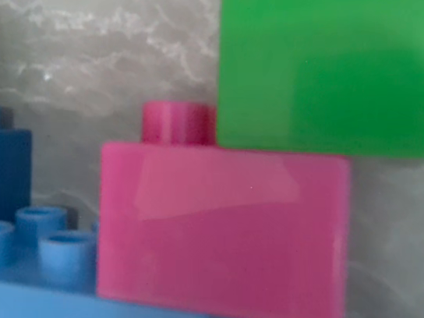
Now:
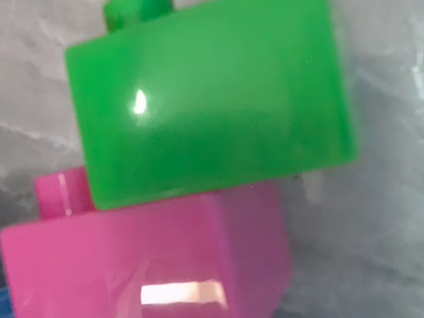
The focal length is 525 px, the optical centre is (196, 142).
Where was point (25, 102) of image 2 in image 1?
out of view
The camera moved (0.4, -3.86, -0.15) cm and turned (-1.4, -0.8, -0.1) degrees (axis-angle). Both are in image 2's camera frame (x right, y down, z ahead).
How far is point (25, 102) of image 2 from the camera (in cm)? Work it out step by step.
In image 1: out of view, so can't triangulate
Depth ≈ 10.9 cm
